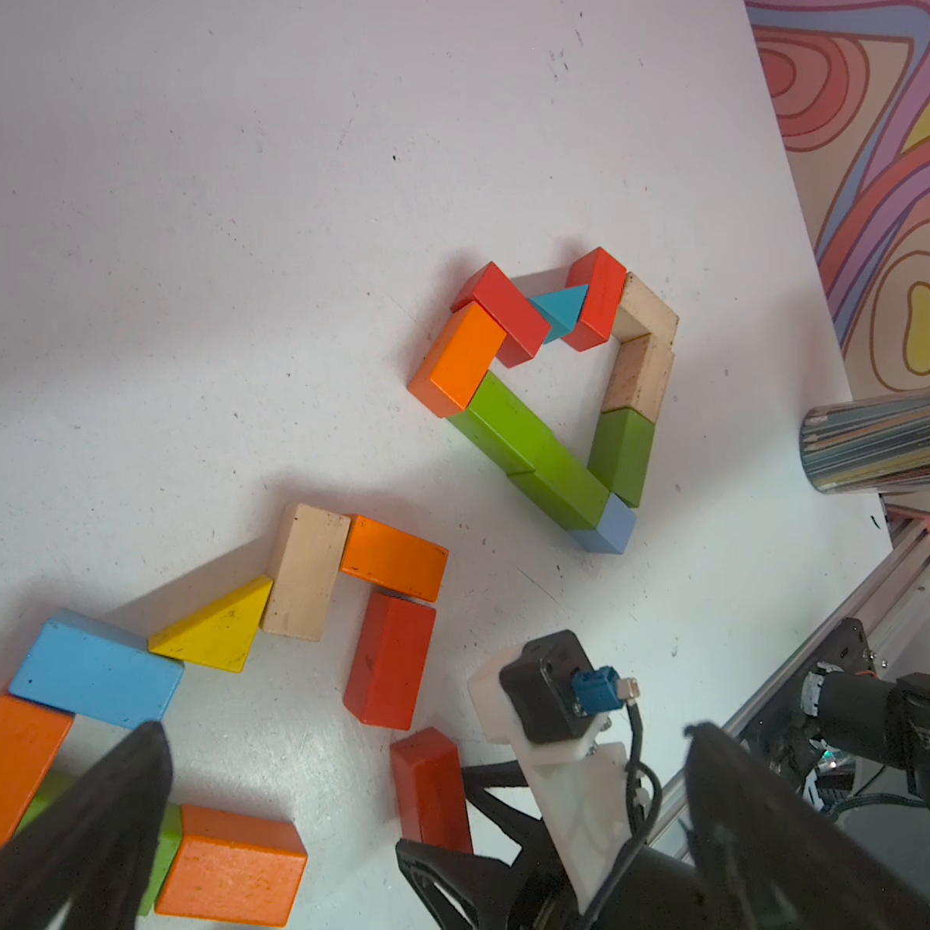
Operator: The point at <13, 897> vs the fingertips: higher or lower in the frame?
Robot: lower
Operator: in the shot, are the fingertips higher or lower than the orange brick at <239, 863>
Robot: higher
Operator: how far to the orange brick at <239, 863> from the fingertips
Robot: 199 mm
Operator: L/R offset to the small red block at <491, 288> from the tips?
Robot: 45 mm to the right
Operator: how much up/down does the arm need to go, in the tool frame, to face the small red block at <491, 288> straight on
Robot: 28 mm up
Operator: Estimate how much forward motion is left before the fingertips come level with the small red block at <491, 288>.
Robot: 274 mm
